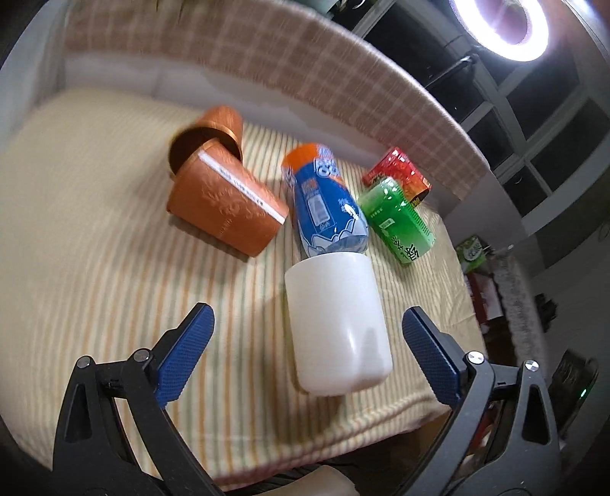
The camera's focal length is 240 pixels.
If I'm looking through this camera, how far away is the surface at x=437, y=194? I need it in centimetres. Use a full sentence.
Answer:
In this image, the depth of the surface at x=437, y=194 is roughly 52.2 centimeters.
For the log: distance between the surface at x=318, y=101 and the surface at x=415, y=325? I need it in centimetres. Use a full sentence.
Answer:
Taking depth into account, the surface at x=318, y=101 and the surface at x=415, y=325 are 34.1 centimeters apart.
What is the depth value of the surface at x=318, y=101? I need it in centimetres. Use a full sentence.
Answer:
Seen from the camera, the surface at x=318, y=101 lies at a depth of 31.8 centimeters.
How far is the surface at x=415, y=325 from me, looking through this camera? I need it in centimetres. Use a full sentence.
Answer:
Measured from the camera, the surface at x=415, y=325 is 9.5 centimeters away.
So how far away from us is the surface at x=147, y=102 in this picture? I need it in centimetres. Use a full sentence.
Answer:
Looking through the camera, the surface at x=147, y=102 is about 23.9 centimeters away.
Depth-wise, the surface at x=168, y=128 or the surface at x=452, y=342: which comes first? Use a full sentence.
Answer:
Checking the surface at x=168, y=128 against the surface at x=452, y=342, the one with less depth is the surface at x=452, y=342.
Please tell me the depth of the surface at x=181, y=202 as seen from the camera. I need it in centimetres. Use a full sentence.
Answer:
Relative to the camera, the surface at x=181, y=202 sits at a depth of 15.3 centimeters.
